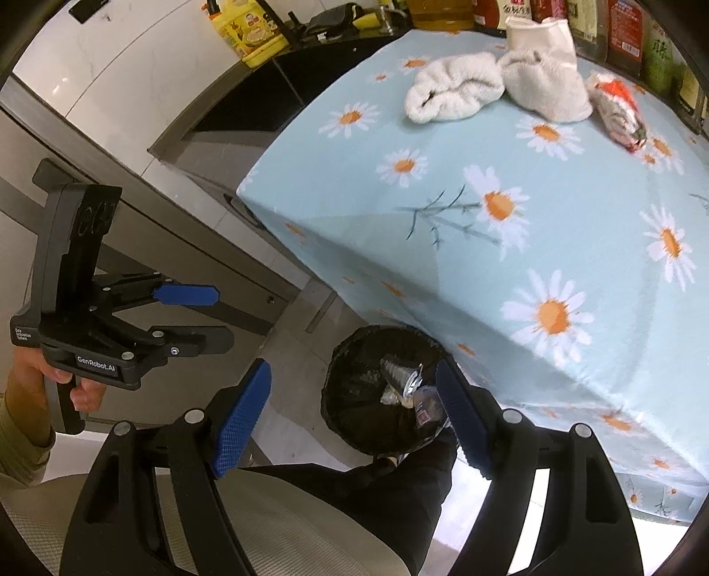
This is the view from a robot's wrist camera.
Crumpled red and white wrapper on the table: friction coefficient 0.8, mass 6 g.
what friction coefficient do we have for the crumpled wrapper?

The wrapper's friction coefficient is given as 0.8.

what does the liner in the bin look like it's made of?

It looks like thin black plastic.

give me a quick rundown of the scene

A table with a light blue floral cloth holds a few whitish cloth-like items, a crumpled wrapper and a row of bottles at the back. A round black bin with some rubbish in it sits on the floor below. On the left, a hand holds a second black gripper with blue pads, and a yellow bottle stands on the dark counter behind.

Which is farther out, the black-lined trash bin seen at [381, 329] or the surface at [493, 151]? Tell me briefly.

The black-lined trash bin seen at [381, 329], it's more distant.

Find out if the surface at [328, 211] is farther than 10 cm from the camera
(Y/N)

Y.

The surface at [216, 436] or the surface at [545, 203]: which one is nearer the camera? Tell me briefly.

That's the surface at [216, 436].

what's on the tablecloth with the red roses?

The flowers on the tablecloth are white daisies with orange centres, not red roses, and some whitish cloth-like items and a crumpled red and white wrapper are lying on it.

